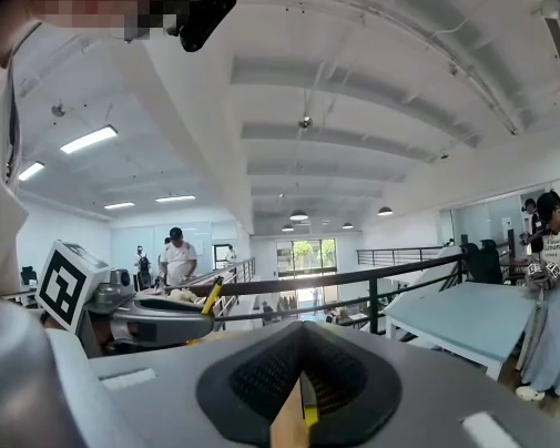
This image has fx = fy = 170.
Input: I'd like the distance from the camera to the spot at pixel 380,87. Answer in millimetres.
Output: The depth is 2002 mm.
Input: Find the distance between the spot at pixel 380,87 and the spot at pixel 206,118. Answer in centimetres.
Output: Roughly 261.1 cm in a straight line.
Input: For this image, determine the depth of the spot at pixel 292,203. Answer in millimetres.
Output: Close to 6700 mm.
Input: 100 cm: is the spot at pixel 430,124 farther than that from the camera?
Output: yep
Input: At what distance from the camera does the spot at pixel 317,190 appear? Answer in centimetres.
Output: 595.7 cm.
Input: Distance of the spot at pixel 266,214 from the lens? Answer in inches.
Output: Roughly 272.2 in from the viewpoint.
